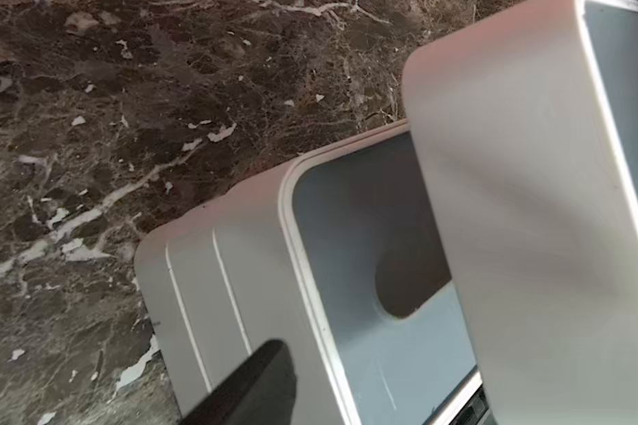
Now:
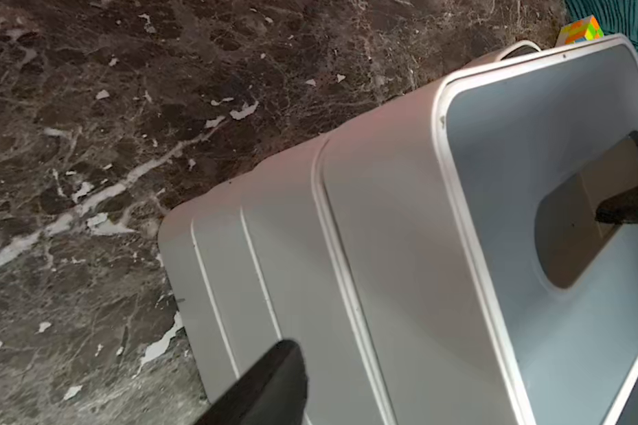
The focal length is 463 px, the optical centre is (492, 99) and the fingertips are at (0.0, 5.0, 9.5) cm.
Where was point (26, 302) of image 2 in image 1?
out of view
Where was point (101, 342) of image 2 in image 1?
[76, 368]
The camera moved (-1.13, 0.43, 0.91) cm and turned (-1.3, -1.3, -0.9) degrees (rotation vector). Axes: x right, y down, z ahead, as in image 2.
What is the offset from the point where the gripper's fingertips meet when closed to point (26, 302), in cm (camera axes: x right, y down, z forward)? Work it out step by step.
Match in image 1: out of view, so can't triangulate
Depth ≈ 22.4 cm
Right of the camera ≈ -22.6 cm
Down from the camera ≈ 9.2 cm
Offset = (right, down, depth) − fingertips = (-22.6, 9.2, 22.4) − (0.0, 5.0, 9.5) = (-22.6, 4.2, 12.9) cm
Between the fingers? no
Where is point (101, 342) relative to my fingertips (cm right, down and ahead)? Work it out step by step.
Match in image 1: (76, 368)
Lens distortion: small
Without the rotation = (76, 368) rotated by (1.3, 1.3, 0.9) degrees = (96, 343)
Parallax in x = 96 − 101 = -5 px, too small to triangulate
Depth ≈ 24.0 cm
Right of the camera ≈ -20.3 cm
Down from the camera ≈ 11.9 cm
Offset = (right, down, depth) − fingertips = (-20.3, 11.9, 24.0) − (0.0, 5.0, 9.5) = (-20.3, 6.9, 14.5) cm
Between the fingers? no
